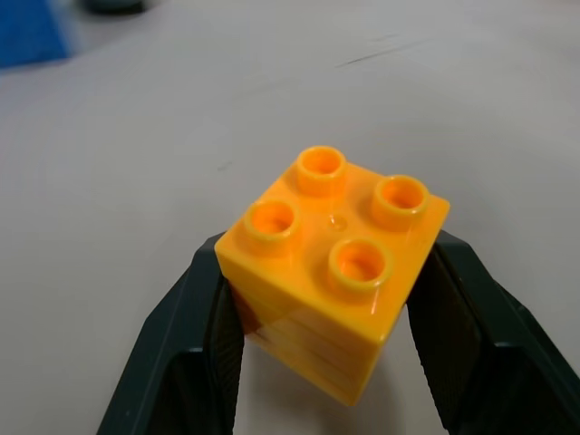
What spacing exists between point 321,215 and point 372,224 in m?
0.01

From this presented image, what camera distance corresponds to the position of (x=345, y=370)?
7.4 cm

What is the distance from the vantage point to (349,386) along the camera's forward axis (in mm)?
78

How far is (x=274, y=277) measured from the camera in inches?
2.59

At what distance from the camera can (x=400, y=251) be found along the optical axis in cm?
6.9

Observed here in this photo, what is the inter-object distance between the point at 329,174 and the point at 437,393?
5.1cm

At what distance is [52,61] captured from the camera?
24.8cm

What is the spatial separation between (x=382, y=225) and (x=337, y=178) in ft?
0.04

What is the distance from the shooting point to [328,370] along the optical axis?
0.256 ft

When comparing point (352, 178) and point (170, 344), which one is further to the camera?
point (352, 178)

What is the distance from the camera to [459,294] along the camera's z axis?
67mm

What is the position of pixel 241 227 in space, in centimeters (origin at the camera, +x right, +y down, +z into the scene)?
(-1.0, 0.2, 7.1)

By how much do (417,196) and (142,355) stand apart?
0.06 metres

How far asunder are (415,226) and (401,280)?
12 millimetres

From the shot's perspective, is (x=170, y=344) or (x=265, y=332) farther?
(x=265, y=332)

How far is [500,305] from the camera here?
2.46 inches

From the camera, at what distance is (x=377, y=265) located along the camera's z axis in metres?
0.07

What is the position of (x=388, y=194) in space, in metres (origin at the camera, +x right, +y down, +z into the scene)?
(0.020, -0.004, 0.076)

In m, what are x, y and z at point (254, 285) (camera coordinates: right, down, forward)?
(-0.008, 0.014, 0.070)
